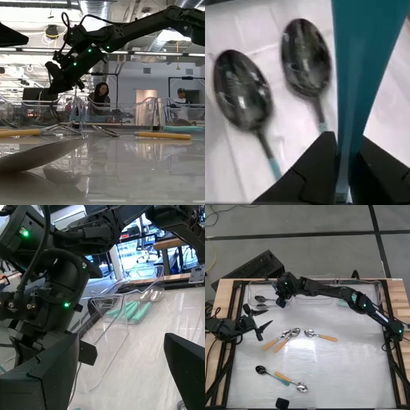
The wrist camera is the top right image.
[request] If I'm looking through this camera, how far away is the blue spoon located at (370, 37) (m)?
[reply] It's roughly 0.061 m from the lens.
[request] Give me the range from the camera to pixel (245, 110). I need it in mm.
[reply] Somewhere near 227 mm.
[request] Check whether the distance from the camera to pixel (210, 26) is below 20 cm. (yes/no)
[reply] No.
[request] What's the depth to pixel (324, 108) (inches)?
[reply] Maybe 9.6 in.
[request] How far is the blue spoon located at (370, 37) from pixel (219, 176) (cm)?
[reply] approx 19.1 cm
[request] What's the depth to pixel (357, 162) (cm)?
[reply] Depth: 9.1 cm.
